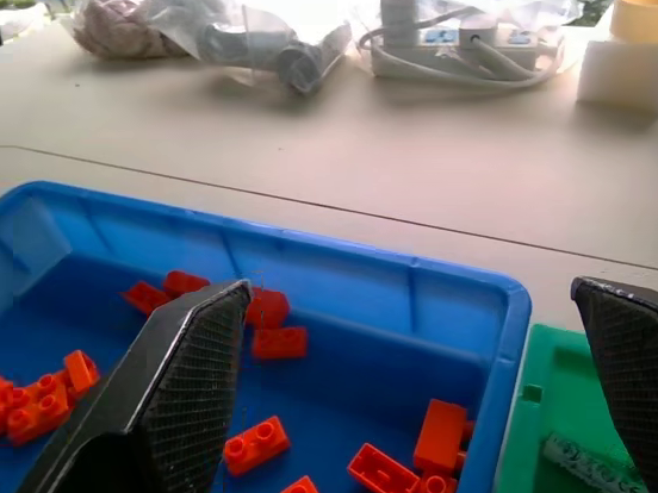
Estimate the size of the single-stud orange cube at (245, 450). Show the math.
Physical size ≈ 3.0 cm
Endpoints: (225, 462), (283, 431)
Size in the image = √((283 − 225)² + (462 − 431)²) = 66 px
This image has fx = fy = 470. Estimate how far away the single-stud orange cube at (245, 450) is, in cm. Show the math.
Depth = focal length × physical size / size in the image = 470 × 3.0 / 66 = 21.4 cm
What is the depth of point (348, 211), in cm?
36.1
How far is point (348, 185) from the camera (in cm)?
38.5
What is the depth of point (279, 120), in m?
0.47
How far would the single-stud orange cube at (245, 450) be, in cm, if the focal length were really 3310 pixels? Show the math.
Depth = focal length × physical size / size in the image = 3310 × 3.0 / 66 = 150.5 cm
